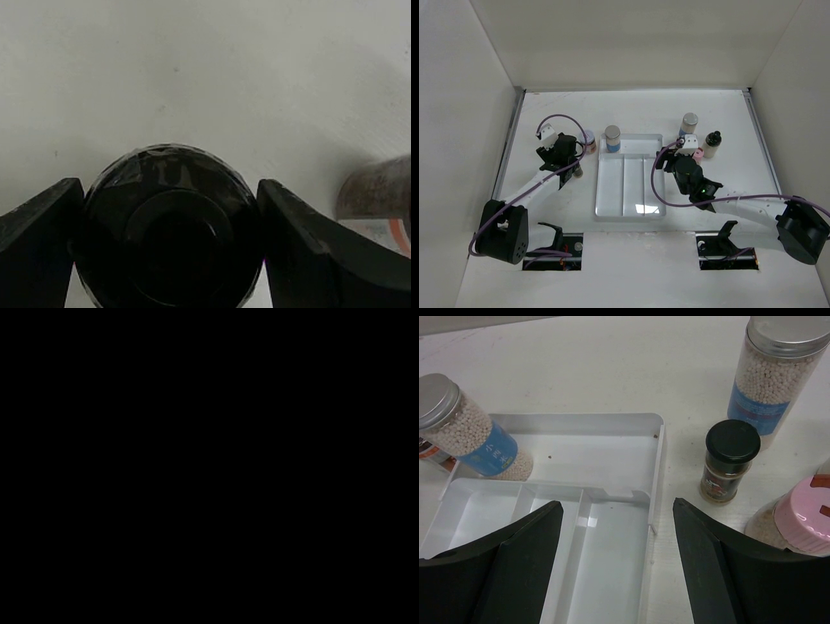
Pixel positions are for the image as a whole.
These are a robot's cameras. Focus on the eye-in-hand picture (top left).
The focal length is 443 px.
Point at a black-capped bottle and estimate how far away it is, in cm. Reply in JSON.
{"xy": [169, 259], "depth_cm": 11.6}
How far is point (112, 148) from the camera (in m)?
0.242
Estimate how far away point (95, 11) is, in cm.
25.6
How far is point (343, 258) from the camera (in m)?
0.079
